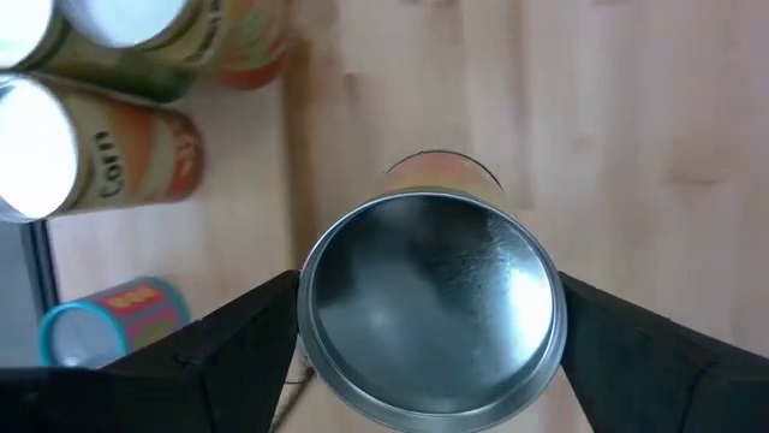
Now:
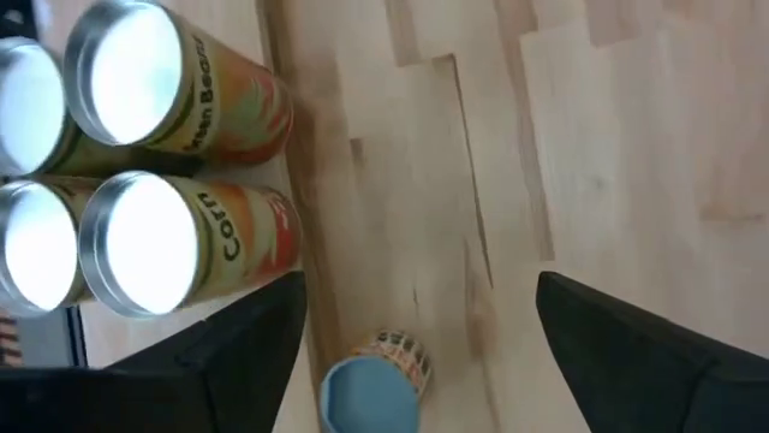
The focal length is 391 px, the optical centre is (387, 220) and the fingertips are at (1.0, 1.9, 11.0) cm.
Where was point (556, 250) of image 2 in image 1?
[536, 199]
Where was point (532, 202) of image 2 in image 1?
[519, 153]
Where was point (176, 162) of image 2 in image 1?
[168, 75]
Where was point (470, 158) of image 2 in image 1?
[464, 103]
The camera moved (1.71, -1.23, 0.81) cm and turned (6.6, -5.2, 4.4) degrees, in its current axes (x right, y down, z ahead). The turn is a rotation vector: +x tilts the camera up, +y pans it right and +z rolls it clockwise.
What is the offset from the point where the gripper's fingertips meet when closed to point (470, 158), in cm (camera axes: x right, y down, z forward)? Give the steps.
Same point in image 1: (464, 103)
Lens distortion: small
Without the rotation = (464, 103) rotated by (-6.6, 5.2, -4.4) degrees = (491, 142)
Parallax in x = 491 - 470 = 21 px
Pixels from centre = 491 - 387 = 104 px
Depth = (focal length * move right - pixels from centre * move ahead) / parallax = (391 * 1.71 - 104 * 0.81) / 21 = (668.61 - 84.24) / 21 = 584.37 / 21 = 27.8 cm
Right of the camera = (x - centre x) * depth / focal length = (470 - 387) * 27.8 / 391 = 5.9 cm
Down from the camera = (y - centre y) * depth / focal length = (158 - 220) * 27.8 / 391 = -4.4 cm
Offset = (right, down, depth) - fingertips = (5.9, -4.4, 27.8) - (1.0, 1.9, 11.0) = (4.9, -6.3, 16.8) cm
Would closing now pinch that exact spot? no
